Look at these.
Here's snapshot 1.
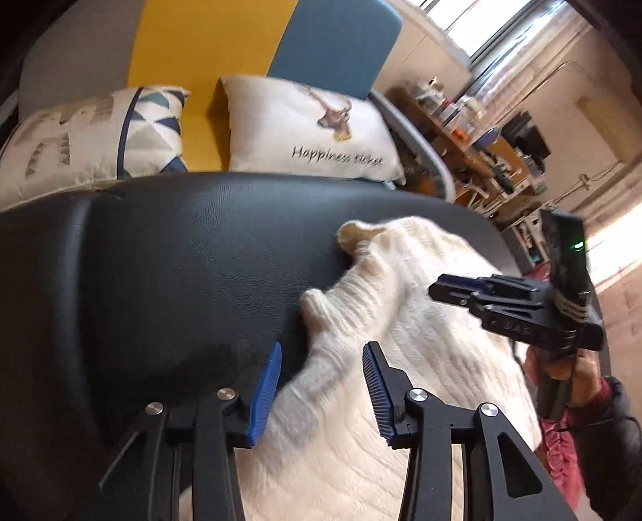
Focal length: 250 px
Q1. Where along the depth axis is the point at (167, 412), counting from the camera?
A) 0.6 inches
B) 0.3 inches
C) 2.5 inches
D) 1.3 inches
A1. C

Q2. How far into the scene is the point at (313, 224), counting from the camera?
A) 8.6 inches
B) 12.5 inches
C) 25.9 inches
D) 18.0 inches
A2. A

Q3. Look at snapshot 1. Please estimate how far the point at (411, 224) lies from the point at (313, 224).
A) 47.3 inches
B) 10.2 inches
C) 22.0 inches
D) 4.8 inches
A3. D

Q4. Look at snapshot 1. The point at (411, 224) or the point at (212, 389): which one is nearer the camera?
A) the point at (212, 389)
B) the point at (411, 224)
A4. A

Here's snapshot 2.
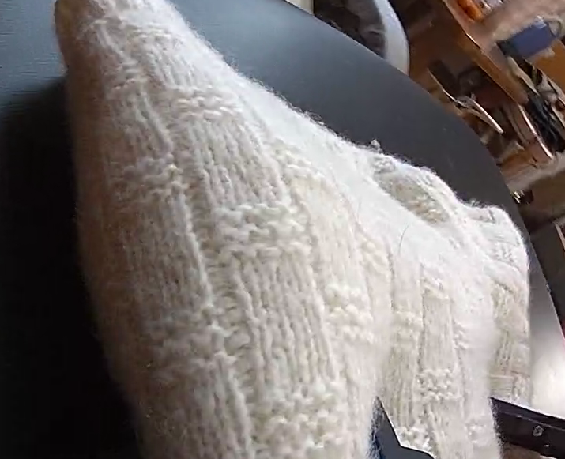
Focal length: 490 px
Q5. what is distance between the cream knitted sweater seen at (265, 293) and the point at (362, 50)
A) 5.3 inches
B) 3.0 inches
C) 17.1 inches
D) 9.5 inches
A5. C

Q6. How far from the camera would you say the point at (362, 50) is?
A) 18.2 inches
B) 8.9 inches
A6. A

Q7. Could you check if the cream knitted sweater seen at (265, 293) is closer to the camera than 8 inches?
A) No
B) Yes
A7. B

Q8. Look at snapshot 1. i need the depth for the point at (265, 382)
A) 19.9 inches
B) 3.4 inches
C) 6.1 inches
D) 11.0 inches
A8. B

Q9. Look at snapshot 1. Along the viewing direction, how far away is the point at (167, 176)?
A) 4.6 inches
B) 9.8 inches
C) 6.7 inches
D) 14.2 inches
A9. C

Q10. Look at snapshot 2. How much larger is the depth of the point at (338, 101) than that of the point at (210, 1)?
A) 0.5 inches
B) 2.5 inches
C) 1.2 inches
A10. B

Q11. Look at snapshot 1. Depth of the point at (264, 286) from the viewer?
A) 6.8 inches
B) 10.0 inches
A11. A

